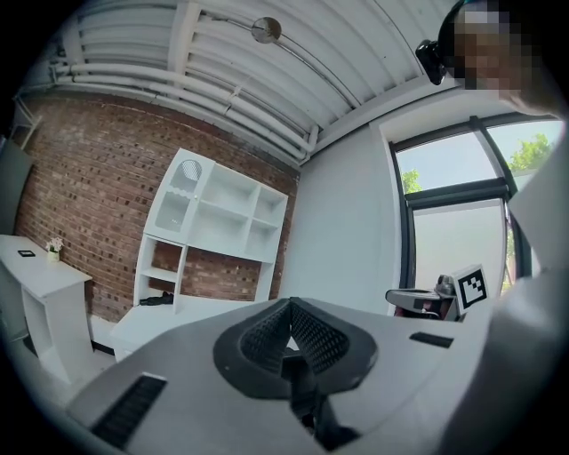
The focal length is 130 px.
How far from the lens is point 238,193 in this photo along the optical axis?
1204mm

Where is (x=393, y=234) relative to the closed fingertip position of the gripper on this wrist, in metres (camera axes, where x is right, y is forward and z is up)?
(0.647, 0.583, 0.018)

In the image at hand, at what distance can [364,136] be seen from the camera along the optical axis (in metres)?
1.035

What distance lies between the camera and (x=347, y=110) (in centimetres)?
110.9

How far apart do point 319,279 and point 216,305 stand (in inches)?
35.71

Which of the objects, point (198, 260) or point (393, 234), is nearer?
point (393, 234)

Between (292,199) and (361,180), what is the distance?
89.9 cm

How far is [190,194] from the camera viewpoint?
78.6cm

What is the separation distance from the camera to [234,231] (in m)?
1.154

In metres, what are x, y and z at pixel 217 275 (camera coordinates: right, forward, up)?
(-0.638, 1.124, -0.433)

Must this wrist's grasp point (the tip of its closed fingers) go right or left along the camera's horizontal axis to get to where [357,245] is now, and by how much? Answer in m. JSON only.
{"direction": "right", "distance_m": 0.499}

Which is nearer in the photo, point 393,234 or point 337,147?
point 393,234

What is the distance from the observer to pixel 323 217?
4.073 feet

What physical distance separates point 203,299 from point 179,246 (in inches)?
19.51

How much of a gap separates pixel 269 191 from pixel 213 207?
500 millimetres

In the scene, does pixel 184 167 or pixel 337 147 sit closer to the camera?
pixel 184 167

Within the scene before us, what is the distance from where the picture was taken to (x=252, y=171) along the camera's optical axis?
142.0cm

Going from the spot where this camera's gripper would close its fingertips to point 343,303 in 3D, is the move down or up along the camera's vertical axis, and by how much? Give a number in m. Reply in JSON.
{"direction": "down", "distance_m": 0.475}

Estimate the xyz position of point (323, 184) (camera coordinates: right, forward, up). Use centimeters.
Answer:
(39.5, 137.1, 47.3)

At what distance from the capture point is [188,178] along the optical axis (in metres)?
0.800

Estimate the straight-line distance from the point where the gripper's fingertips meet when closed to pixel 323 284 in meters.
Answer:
1.046

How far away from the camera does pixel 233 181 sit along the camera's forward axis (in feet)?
3.593

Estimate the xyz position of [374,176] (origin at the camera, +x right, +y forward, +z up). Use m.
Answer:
(0.683, 0.890, 0.403)

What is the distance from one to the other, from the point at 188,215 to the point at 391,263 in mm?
1302

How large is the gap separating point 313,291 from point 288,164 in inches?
61.80
